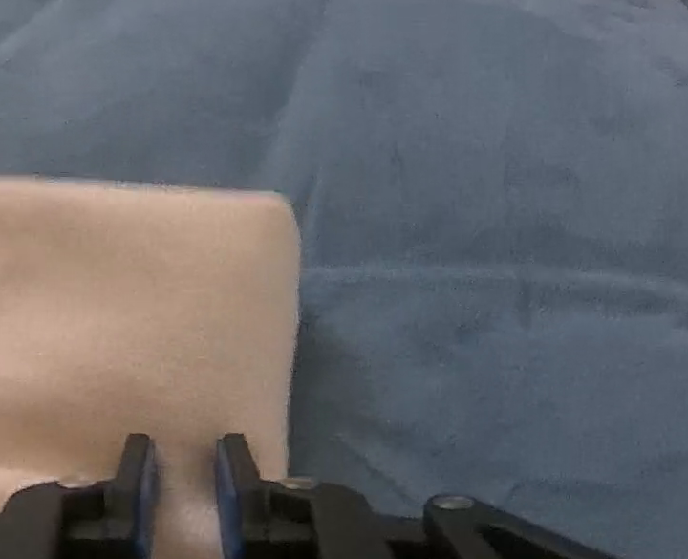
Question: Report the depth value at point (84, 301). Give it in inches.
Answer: Approximately 6.1 inches

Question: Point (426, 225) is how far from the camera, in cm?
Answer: Approximately 25.8 centimeters

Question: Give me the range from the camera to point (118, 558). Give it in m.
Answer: Approximately 0.086 meters

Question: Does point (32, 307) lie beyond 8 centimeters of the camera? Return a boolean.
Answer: True

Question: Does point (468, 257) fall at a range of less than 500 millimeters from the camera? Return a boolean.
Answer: True

